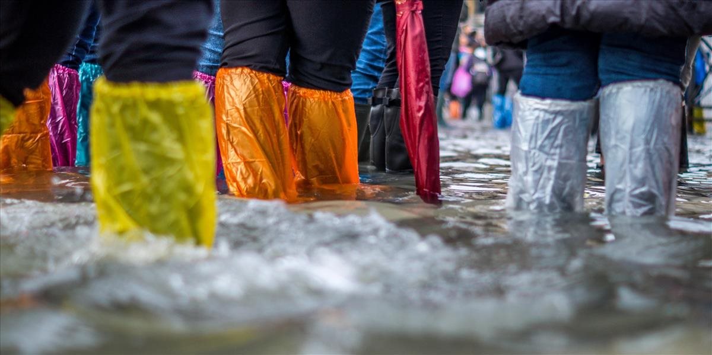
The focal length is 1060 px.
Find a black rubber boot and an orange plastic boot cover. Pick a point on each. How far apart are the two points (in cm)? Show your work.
Black rubber boot: pixel (394, 134), depth ≈ 344.0 cm
Orange plastic boot cover: pixel (253, 134), depth ≈ 252.0 cm
Offset in the image plane ≈ 37.1 cm
Depth offset = 344.0 - 252.0 = 92.0 cm
Distance = √(offset in the image plane² + depth offset²) = √(37.1² + 92.0²) = 99.2 cm
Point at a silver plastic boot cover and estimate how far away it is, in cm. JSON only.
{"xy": [641, 146], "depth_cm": 220.5}
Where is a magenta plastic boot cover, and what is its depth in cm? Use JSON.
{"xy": [63, 114], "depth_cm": 337.5}
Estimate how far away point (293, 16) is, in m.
2.581
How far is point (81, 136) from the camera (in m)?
3.554
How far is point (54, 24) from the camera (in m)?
2.322
